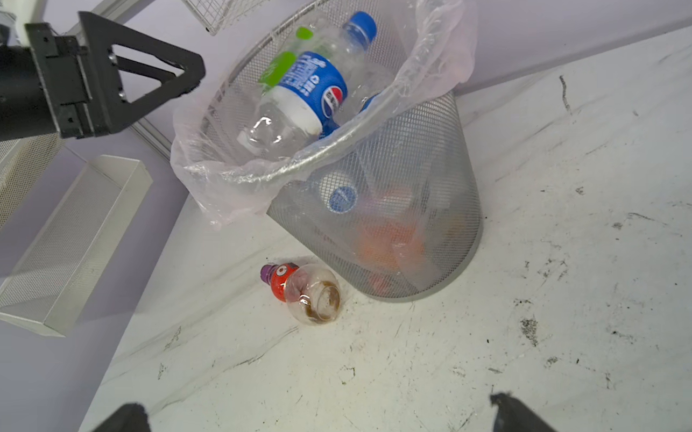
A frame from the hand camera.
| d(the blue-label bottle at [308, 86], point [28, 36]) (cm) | 19 |
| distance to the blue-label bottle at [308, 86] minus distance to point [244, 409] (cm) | -20 |
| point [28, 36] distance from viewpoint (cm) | 20 |
